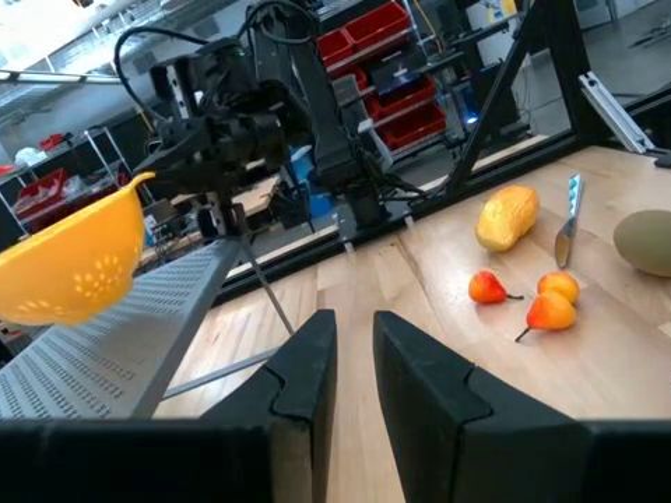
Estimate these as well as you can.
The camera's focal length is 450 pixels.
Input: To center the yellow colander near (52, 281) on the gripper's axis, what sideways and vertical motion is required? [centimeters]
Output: Left by 19.9 centimeters and down by 7.2 centimeters.
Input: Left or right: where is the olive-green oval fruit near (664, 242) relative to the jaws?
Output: Right.
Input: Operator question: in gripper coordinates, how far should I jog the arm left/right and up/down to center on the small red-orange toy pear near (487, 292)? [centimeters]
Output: Right by 15.5 centimeters and down by 12.8 centimeters.
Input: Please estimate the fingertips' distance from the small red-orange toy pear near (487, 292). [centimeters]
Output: Approx. 36.4 centimeters.
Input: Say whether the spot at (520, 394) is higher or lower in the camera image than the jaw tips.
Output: Lower.
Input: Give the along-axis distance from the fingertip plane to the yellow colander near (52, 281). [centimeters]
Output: Approx. 19.9 centimeters.
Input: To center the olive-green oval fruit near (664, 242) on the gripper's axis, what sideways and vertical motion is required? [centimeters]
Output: Right by 26.0 centimeters and down by 5.3 centimeters.
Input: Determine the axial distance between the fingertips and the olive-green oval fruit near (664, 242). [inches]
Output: Approx. 9.2 inches.
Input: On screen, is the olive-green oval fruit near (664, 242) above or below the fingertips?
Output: Above.
